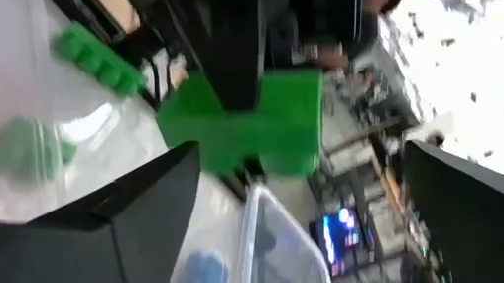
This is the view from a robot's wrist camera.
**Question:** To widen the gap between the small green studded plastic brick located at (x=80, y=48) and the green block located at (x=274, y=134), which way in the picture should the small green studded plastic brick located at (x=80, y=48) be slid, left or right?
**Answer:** left

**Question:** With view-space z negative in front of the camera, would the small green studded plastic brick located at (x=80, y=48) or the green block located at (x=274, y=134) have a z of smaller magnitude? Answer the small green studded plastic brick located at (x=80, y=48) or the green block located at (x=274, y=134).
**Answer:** the green block

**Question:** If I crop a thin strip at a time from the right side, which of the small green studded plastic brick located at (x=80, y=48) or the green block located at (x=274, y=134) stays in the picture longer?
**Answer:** the small green studded plastic brick

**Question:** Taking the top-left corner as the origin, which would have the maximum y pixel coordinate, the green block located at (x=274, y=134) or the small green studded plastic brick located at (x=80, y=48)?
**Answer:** the green block

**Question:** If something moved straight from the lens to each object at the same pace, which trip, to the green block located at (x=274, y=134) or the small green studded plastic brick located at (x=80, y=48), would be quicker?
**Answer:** the green block

